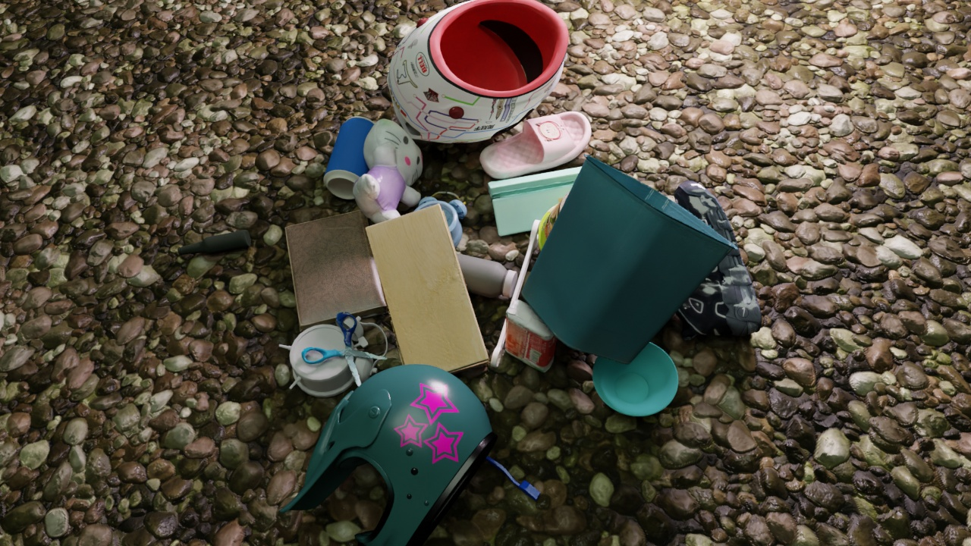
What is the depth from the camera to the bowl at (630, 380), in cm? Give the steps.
Opposite edges: (592, 379), (678, 379)
Real size parallel to the image plane ≈ 12.6 cm
Size in pixels = 678 − 592 = 86 px
Focal length ≈ 700 px
Distance from the camera = focal length × real size / size in pixels = 700 × 12.6 / 86 = 102.6 cm
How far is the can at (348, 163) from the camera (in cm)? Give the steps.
Opposite edges: (365, 117), (338, 197)
Real size parallel to the image plane ≈ 15.5 cm
Size in pixels = √((365 − 338)² + (197 − 117)²) = 84 px
Distance from the camera = focal length × real size / size in pixels = 700 × 15.5 / 84 = 129.2 cm
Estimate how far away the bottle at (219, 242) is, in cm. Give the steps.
Opposite edges: (177, 252), (250, 237)
Real size parallel to the image plane ≈ 13.1 cm
Size in pixels = √((250 − 177)² + (252 − 237)²) = 75 px
Distance from the camera = focal length × real size / size in pixels = 700 × 13.1 / 75 = 122.3 cm
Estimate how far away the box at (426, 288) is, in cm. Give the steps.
Opposite edges: (406, 213), (452, 372)
Real size parallel to the image plane ≈ 25.2 cm
Size in pixels = √((452 − 406)² + (372 − 213)²) = 166 px
Distance from the camera = focal length × real size / size in pixels = 700 × 25.2 / 166 = 106.3 cm
